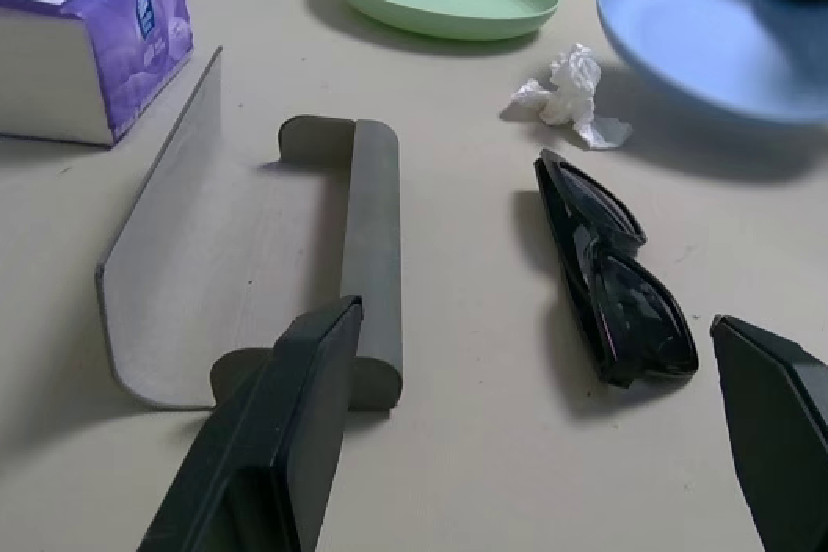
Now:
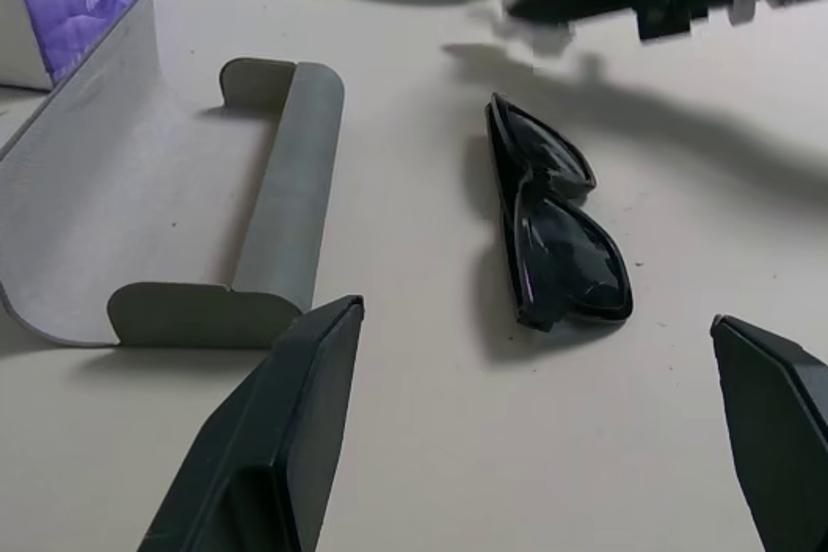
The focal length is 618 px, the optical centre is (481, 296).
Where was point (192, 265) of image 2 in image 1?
[275, 326]
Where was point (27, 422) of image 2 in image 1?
[137, 492]
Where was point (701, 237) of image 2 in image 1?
[749, 288]
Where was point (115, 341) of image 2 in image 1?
[212, 403]
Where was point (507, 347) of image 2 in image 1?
[586, 403]
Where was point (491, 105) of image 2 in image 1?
[542, 161]
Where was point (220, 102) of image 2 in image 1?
[276, 157]
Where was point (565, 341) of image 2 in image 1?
[641, 396]
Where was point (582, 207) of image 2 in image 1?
[639, 262]
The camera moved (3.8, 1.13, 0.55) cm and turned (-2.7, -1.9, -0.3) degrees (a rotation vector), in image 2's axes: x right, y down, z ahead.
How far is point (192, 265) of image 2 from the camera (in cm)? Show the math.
Same point in image 1: (275, 326)
Lens distortion: small
With the camera's turn undone = (275, 326) rotated by (2.7, 1.9, 0.3) degrees = (298, 296)
Disparity in x = 298 - 192 = 106 px
Pixels from centre = 298 - 481 = -183 px
Depth = (focal length * move right - pixels from centre * move ahead) / disparity = (618 * 3.8 - (-183) * 0.55) / 106 = (2348.4 - (-100.65)) / 106 = 2449.05 / 106 = 23.1 cm
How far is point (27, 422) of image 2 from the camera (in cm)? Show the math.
Same point in image 1: (137, 492)
Lens distortion: small
With the camera's turn undone = (137, 492) rotated by (2.7, 1.9, 0.3) degrees = (167, 456)
Disparity in x = 167 - 27 = 140 px
Pixels from centre = 167 - 481 = -314 px
Depth = (focal length * move right - pixels from centre * move ahead) / disparity = (618 * 3.8 - (-314) * 0.55) / 140 = (2348.4 - (-172.7)) / 140 = 2521.1 / 140 = 18.0 cm
